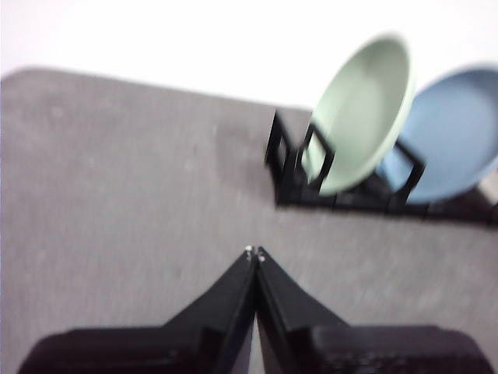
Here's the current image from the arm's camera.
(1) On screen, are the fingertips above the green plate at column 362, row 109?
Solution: No.
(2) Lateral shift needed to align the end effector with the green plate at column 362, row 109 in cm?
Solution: Right: 14.2 centimeters.
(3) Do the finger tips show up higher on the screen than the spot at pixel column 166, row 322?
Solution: Yes.
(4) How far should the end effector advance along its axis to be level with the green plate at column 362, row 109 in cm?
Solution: 35.8 centimeters.
